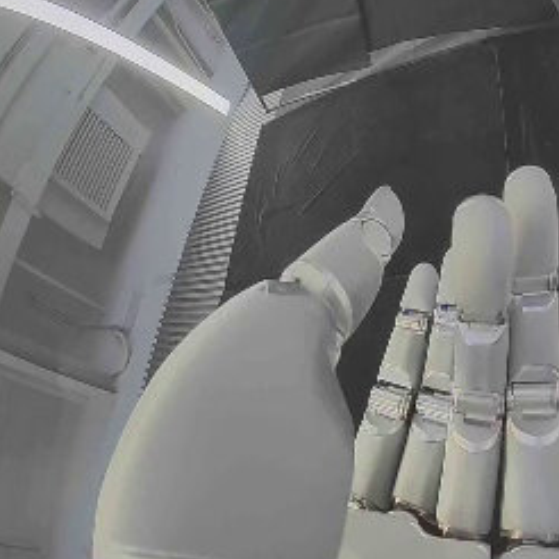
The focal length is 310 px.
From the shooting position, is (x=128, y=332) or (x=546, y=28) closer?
(x=546, y=28)

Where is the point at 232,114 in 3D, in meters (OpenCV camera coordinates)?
(-0.291, -0.788, 1.775)

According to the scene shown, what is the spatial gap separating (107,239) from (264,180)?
1.123 meters

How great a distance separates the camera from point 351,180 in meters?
0.996

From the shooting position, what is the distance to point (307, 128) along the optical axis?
1246 millimetres

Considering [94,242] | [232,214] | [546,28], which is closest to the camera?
[546,28]

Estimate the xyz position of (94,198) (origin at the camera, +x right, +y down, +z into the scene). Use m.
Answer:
(-1.113, -0.408, 1.692)

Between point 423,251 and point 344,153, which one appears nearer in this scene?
point 423,251

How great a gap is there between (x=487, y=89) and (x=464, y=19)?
263 mm

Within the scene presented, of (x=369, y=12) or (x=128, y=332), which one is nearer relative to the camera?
(x=369, y=12)

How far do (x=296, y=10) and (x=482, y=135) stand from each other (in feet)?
2.486

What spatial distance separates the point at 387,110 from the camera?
101.2 centimetres

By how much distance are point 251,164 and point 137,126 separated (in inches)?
38.85

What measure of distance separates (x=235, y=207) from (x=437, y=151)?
85.2 cm

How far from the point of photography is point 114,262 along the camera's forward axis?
1.792 meters

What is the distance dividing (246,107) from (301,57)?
0.580 metres

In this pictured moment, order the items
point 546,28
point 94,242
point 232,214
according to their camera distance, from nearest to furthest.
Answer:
point 546,28 < point 232,214 < point 94,242

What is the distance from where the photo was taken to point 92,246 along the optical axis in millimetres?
1740

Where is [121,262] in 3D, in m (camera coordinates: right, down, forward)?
(-0.975, -0.103, 1.801)

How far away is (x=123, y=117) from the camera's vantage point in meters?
1.770

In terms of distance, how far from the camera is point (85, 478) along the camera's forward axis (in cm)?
139.5

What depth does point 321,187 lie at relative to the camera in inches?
42.10

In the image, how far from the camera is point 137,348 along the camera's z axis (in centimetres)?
156.6
